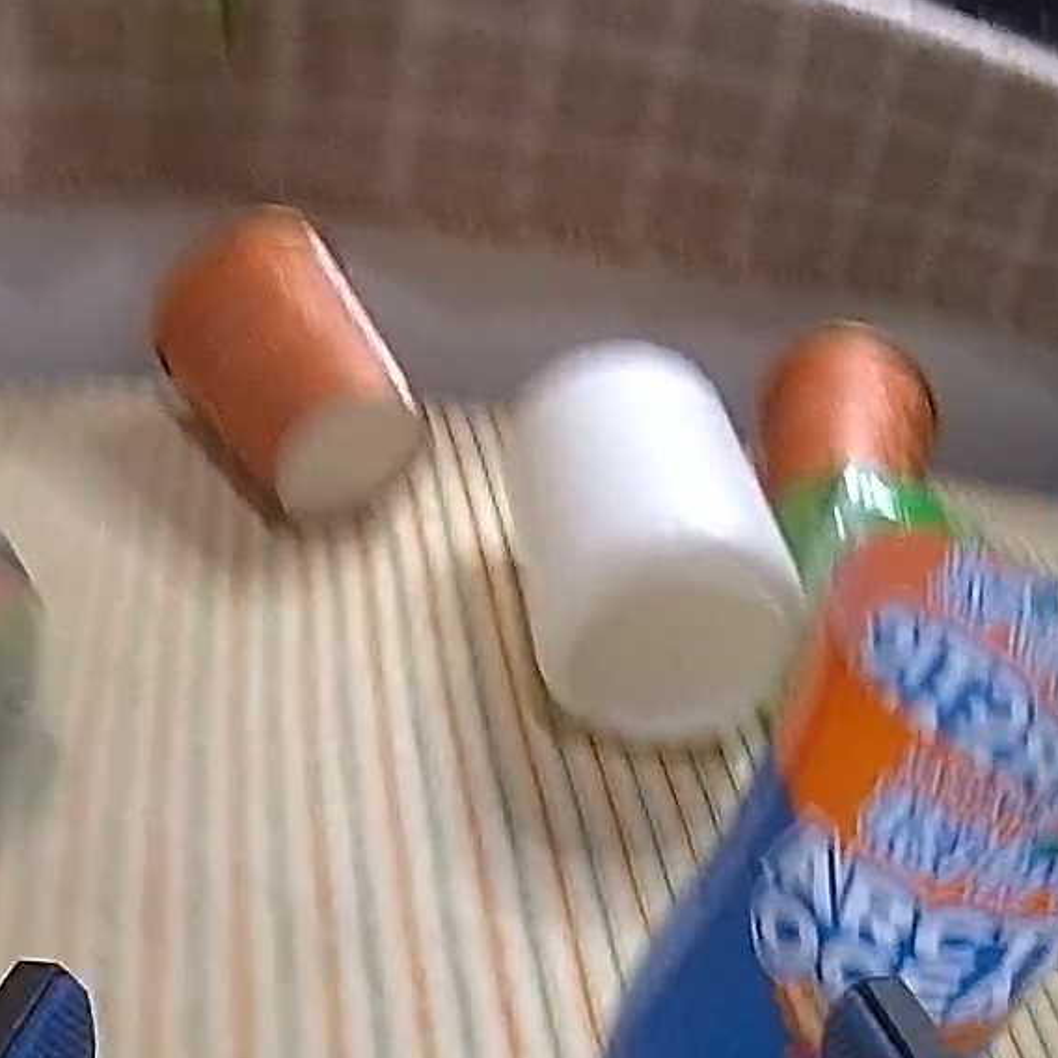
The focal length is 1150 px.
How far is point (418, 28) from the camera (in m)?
0.362
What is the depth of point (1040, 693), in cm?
14.5
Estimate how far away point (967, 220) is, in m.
0.444
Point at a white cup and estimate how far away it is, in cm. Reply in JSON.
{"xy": [664, 596], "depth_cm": 27.0}
